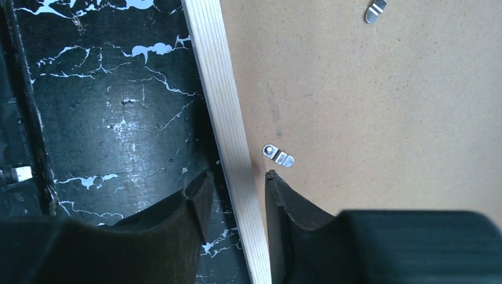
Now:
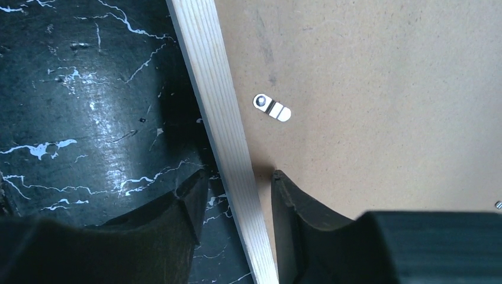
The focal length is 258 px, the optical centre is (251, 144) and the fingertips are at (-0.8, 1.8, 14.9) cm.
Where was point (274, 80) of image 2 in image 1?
[280, 134]
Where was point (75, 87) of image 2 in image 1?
[121, 133]
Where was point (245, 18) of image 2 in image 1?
[258, 88]
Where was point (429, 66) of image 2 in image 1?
[419, 123]
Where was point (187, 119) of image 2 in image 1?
[208, 162]
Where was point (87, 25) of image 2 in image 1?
[136, 85]
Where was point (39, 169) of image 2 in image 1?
[86, 197]
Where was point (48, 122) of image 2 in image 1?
[98, 160]
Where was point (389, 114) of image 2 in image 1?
[384, 163]
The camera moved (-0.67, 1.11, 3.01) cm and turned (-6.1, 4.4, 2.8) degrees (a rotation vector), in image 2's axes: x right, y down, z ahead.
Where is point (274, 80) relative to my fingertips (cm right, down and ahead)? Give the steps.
In image 1: (280, 134)
Lens distortion: small
With the camera's turn undone = (280, 134) rotated by (6.1, -4.4, -2.8) degrees = (259, 105)
Shift in y = 105 − 80 = 25 px
Pixels from centre = 105 − 144 = -39 px
Depth = (focal length × move down − pixels from centre × move ahead) ÷ shift = (258 × 1.11 − (-39) × 3.01) ÷ 25 = (286.38 − (-117.39)) ÷ 25 = 403.77 ÷ 25 = 16.2 cm
Right of the camera = (x − centre x) × depth ÷ focal length = (274 − 251) × 16.2 ÷ 258 = 1.4 cm
Down from the camera = (y − centre y) × depth ÷ focal length = (80 − 144) × 16.2 ÷ 258 = -4.0 cm
From the fingertips = (right, down, depth) − fingertips = (1.4, -4.0, 16.2) − (-0.8, 1.8, 14.9) = (2.2, -5.8, 1.3) cm
Between the fingers? no
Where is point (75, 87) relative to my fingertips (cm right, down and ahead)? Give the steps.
In image 1: (121, 133)
Lens distortion: small
With the camera's turn undone = (121, 133) rotated by (6.1, -4.4, -2.8) degrees = (93, 111)
Shift in y = 111 − 87 = 24 px
Pixels from centre = 111 − 144 = -33 px
Depth = (focal length × move down − pixels from centre × move ahead) ÷ shift = (258 × 1.11 − (-33) × 3.01) ÷ 24 = (286.38 − (-99.33)) ÷ 24 = 385.71 ÷ 24 = 16.1 cm
Right of the camera ≈ -11.2 cm
Down from the camera ≈ -3.6 cm
From the fingertips = (right, down, depth) − fingertips = (-11.2, -3.6, 16.1) − (-0.8, 1.8, 14.9) = (-10.4, -5.4, 1.2) cm
Between the fingers? no
